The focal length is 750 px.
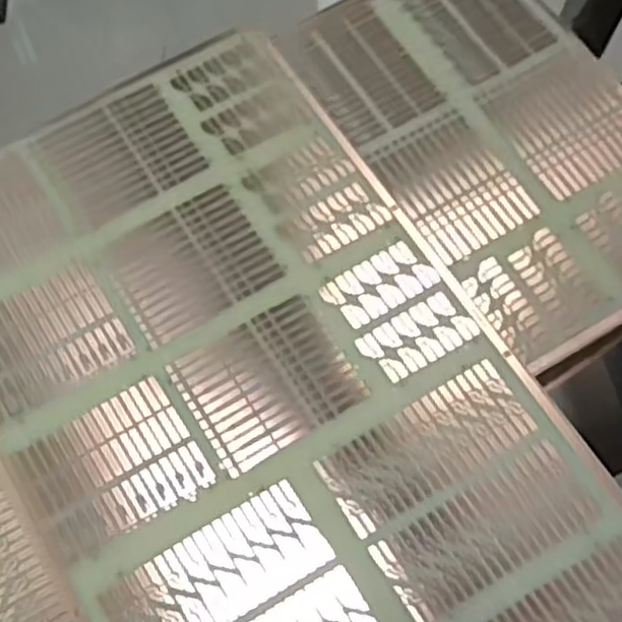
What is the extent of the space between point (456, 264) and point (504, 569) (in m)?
0.160

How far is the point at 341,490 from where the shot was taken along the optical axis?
0.347m

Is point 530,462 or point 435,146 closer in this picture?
point 530,462

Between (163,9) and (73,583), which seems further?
(163,9)

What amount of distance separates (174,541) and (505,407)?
0.569ft

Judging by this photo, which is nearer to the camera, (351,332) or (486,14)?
(351,332)

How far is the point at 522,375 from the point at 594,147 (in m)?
0.146

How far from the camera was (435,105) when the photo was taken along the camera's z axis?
1.500 feet

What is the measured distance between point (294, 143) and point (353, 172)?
0.037m

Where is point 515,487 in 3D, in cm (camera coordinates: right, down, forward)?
(9.7, 8.4, 35.0)

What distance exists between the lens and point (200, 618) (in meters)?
0.322

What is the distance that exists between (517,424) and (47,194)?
0.902 feet

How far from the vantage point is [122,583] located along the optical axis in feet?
1.076

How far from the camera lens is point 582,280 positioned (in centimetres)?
41.2

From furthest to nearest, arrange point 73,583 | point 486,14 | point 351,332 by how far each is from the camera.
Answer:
point 486,14 → point 351,332 → point 73,583

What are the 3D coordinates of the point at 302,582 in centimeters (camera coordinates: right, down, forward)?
(-0.4, 12.5, 32.9)

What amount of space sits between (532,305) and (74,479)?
24.7cm

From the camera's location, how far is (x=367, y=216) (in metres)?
0.420

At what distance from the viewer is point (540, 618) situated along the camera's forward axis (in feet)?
1.064

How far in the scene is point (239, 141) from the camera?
44.2cm

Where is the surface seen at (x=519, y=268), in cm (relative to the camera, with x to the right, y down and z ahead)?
(10.9, -1.9, 41.0)

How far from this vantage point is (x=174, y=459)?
35.4 cm

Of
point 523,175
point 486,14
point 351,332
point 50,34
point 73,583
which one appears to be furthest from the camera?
point 50,34
